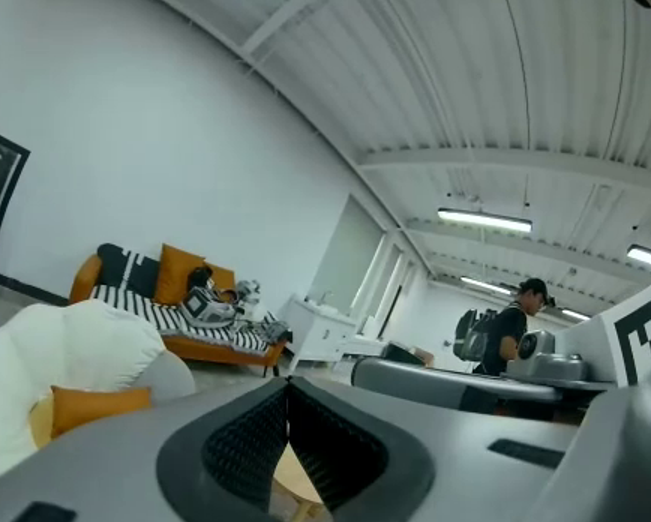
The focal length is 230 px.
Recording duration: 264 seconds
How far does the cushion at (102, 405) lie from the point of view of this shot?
0.45 m
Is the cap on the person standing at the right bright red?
Black
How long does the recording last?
264 seconds
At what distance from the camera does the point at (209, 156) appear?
1.77 m
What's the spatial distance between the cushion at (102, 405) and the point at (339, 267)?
3.24 m
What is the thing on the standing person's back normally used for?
Carrying belongings
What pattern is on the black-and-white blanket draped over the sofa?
Striped
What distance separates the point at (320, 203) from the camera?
2.88 m
